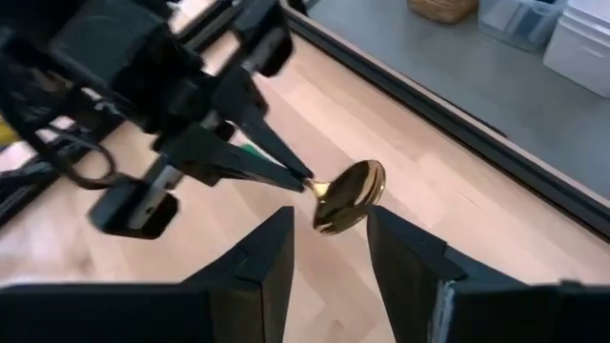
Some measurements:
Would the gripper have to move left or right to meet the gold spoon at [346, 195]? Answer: right
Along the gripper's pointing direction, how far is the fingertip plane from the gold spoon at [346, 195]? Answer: 41 mm
